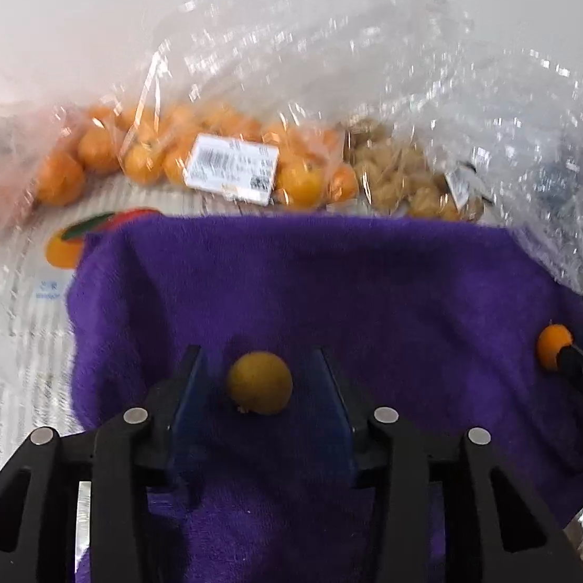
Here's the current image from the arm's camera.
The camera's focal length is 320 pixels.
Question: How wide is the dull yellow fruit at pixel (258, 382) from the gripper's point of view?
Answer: About 2.7 cm

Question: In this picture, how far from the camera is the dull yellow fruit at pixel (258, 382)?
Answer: About 12.1 cm

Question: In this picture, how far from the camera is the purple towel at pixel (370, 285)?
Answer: About 18.0 cm

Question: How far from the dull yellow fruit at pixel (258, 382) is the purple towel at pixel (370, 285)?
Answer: About 9.4 cm

